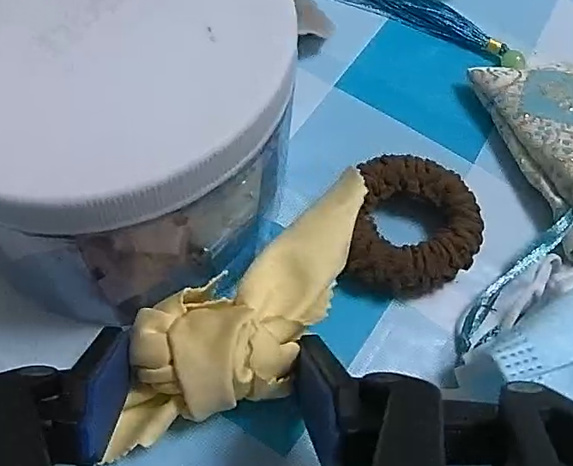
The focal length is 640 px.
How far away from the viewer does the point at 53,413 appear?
0.279 feet

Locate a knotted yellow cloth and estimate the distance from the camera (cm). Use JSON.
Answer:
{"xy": [279, 271], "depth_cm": 14.8}

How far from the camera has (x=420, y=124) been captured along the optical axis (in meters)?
0.216

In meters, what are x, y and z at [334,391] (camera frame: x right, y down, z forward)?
(0.009, 0.028, 0.110)

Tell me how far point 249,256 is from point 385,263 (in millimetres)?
39

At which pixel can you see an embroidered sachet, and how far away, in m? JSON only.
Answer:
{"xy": [562, 134], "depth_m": 0.195}

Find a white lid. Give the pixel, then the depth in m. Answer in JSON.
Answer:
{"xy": [88, 57], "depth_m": 0.130}

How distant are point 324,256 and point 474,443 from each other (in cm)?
6.8

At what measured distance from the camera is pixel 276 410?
0.169 m

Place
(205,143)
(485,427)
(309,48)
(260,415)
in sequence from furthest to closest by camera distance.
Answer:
(309,48), (260,415), (205,143), (485,427)

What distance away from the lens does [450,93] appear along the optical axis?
22.4 centimetres

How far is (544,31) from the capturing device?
0.245 m

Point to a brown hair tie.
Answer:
[416,229]

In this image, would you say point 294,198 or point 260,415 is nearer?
point 260,415

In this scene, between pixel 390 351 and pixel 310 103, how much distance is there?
9.0cm

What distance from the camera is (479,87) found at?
0.214 meters

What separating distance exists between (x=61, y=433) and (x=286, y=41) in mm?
93

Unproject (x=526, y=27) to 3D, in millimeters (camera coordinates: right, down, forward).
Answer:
(102, -84, 245)

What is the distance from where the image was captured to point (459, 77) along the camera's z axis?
22.7 centimetres

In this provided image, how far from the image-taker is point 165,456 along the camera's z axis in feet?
0.526

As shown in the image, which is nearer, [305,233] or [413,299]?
[305,233]
